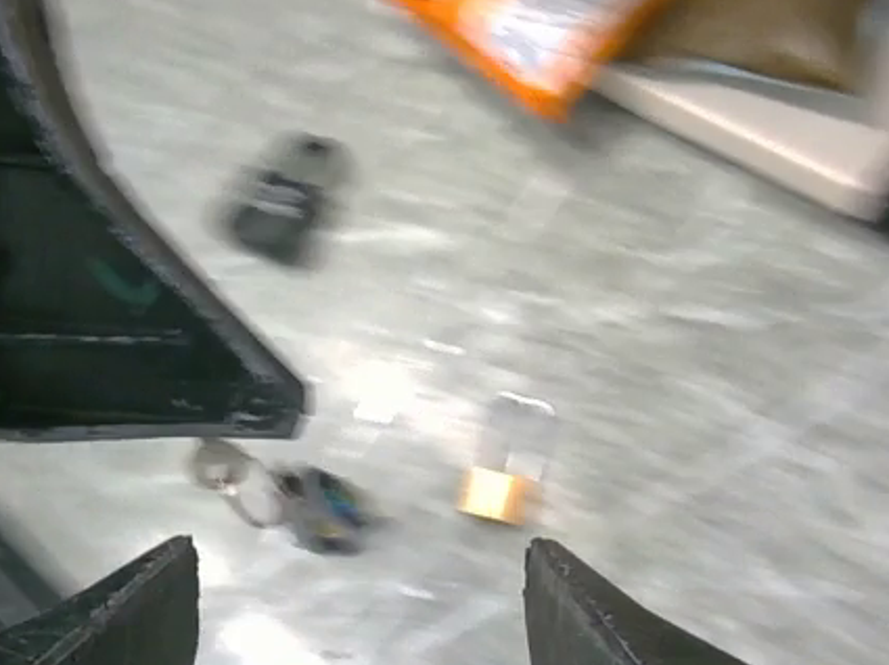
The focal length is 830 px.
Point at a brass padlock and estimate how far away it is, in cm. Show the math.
Position in the image: (503, 484)
Edges: (478, 448), (545, 471)
Apparent size = sqrt((545 - 478)**2 + (471 - 448)**2) = 71 px
Actual size ~ 3.9 cm
Depth = focal length * actual size / apparent size = 830 * 3.9 / 71 = 45.6 cm
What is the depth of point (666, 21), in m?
0.444
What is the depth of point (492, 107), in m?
0.516
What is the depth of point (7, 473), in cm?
54.4
